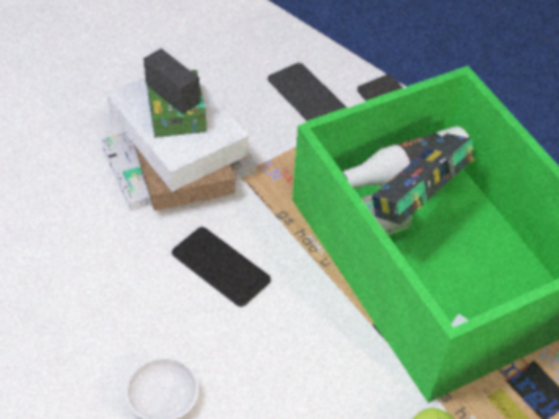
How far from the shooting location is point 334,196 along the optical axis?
1.30 m

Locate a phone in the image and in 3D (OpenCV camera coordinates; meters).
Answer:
(221,266), at (-0.086, 0.085, 1.376)

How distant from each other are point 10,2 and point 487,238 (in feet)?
3.22

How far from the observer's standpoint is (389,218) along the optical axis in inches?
51.02

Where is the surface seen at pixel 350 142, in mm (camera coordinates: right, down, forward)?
(108, -102, 1412)

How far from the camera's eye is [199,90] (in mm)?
1365

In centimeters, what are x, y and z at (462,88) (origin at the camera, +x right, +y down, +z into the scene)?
(28.6, -18.9, 144.8)

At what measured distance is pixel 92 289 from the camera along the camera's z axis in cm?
135.2

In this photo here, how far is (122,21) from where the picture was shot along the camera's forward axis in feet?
5.67

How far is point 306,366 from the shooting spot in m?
1.28

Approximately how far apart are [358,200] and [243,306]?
23.5 cm

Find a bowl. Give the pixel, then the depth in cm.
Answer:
[161, 389], 124.9 cm

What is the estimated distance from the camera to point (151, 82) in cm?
138.9

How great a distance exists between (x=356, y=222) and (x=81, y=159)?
19.69 inches

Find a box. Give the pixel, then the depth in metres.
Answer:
[422,178], 1.304 metres

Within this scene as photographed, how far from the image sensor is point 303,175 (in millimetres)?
1390
